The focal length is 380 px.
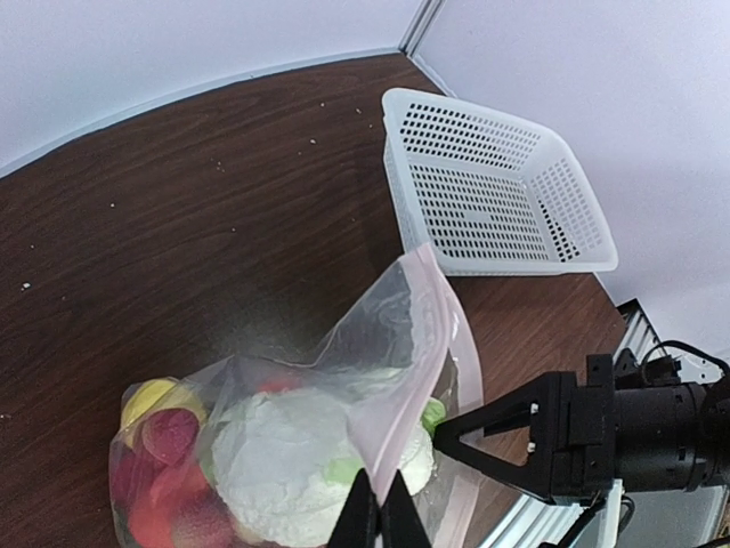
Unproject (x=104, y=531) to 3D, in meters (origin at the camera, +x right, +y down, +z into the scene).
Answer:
(-0.252, 0.229, 0.244)

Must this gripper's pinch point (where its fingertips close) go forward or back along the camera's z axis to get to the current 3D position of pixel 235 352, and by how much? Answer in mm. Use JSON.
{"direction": "forward", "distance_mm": 270}

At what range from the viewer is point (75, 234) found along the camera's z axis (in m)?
0.340

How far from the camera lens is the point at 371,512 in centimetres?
7.2

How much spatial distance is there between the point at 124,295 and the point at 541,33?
0.730 metres

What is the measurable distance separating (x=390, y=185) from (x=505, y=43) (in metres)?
0.387

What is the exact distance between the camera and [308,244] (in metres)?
0.440

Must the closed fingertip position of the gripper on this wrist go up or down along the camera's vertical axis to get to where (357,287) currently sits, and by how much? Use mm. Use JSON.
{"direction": "up", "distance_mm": 51}

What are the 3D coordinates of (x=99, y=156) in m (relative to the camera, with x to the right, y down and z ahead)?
(-0.352, -0.164, 0.385)

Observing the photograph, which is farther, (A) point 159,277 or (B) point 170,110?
(B) point 170,110

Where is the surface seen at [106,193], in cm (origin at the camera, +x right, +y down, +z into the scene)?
(-32.0, -10.9, 37.2)

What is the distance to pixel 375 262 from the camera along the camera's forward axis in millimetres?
464

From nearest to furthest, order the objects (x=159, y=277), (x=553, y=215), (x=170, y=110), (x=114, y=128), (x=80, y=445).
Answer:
(x=80, y=445) → (x=159, y=277) → (x=114, y=128) → (x=170, y=110) → (x=553, y=215)

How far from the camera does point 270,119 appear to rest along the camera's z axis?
49.9cm

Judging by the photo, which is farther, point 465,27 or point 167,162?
point 465,27

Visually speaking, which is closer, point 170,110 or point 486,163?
point 170,110

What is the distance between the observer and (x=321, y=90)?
55.9cm

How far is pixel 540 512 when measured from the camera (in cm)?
40.1

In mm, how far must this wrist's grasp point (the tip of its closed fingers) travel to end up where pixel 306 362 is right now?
302

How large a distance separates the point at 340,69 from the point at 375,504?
2.231 feet

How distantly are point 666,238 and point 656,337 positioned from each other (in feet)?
0.721

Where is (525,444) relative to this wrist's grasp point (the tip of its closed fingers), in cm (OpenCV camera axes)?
(19.0, 14.9, 34.1)

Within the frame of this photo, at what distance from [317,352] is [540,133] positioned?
494mm

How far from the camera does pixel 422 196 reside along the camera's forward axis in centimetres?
52.7

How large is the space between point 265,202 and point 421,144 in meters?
0.246

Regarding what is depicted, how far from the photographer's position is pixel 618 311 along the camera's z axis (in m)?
0.676

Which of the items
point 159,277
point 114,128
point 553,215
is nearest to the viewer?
point 159,277
